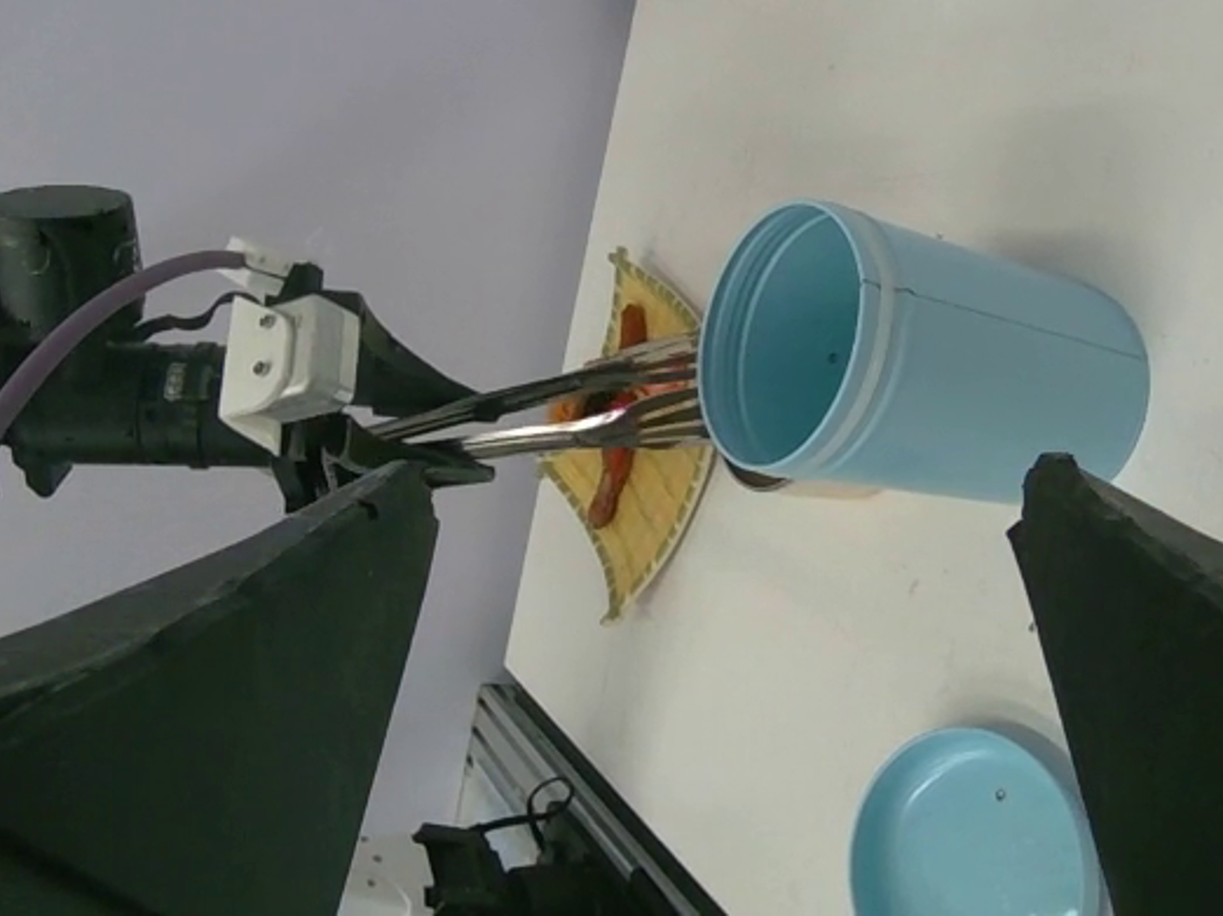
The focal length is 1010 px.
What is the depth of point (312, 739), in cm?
10.6
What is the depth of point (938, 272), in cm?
36.3
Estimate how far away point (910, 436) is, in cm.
36.5
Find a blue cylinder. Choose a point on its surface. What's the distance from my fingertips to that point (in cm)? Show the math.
Where the fingertips would meet: pixel (723, 484), depth ≈ 14.9 cm
Blue cylinder: pixel (914, 364), depth ≈ 35.0 cm
Ahead = object depth - fingertip depth = 35.0 - 14.9 = 20.1 cm
Right of the fingertips ≈ 6.5 cm
Down from the fingertips ≈ -1.7 cm
Distance = sqrt(ahead^2 + right^2 + down^2) = sqrt(20.1^2 + 6.5^2 + (-1.7)^2) = 21.2 cm
